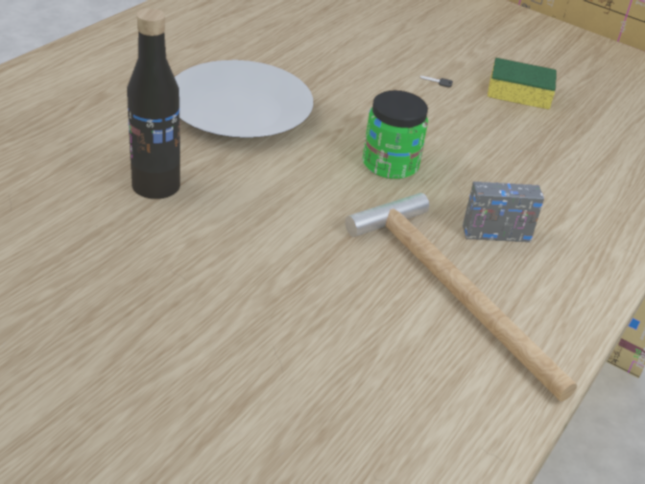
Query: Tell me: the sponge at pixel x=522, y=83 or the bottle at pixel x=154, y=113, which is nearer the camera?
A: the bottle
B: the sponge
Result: A
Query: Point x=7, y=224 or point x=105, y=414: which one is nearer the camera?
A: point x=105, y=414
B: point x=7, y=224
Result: A
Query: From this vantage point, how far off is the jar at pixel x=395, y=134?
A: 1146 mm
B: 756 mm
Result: A
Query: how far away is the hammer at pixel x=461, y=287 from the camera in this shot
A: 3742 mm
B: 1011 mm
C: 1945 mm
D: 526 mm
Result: B
